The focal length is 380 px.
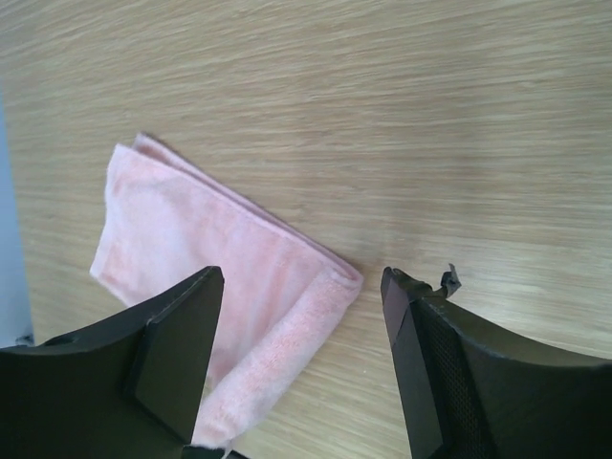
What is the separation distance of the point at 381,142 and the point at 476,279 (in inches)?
4.72

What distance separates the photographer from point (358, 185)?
0.296 meters

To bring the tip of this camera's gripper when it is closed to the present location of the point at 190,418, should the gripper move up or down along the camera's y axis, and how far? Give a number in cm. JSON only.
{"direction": "down", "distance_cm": 3.8}

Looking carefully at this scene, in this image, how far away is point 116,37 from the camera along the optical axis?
0.424 meters

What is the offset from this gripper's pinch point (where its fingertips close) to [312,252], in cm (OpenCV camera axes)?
(0.7, 0.3, 17.8)

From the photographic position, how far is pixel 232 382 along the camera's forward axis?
0.971ft

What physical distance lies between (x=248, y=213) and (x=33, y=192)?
1.453 feet

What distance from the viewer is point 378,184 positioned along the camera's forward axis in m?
0.287

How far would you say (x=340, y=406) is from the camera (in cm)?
33.7

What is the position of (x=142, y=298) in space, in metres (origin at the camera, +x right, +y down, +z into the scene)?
(-0.207, 0.087, 0.465)

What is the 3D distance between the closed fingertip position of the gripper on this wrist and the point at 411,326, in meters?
0.054

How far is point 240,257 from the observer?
0.363 metres

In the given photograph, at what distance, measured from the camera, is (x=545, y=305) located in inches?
9.46

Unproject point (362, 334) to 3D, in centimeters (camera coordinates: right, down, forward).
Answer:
(4.6, 8.8, 31.4)

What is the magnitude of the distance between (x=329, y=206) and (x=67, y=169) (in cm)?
41.6

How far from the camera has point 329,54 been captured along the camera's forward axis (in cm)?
29.2

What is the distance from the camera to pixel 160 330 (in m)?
0.086

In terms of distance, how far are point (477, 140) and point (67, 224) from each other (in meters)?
0.552

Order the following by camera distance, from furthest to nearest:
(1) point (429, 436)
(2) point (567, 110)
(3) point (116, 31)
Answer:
1. (3) point (116, 31)
2. (2) point (567, 110)
3. (1) point (429, 436)

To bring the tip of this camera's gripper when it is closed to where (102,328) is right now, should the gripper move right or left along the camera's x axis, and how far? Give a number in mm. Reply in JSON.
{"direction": "left", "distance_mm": 43}

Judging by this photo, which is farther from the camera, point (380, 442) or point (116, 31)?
point (116, 31)

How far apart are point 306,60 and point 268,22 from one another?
0.173ft

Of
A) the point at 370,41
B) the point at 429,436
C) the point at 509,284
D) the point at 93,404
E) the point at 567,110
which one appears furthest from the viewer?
the point at 370,41

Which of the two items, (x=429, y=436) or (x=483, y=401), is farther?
(x=429, y=436)

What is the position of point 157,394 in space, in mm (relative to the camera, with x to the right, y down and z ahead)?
(-34, 38, 85)

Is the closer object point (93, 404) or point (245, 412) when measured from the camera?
point (93, 404)
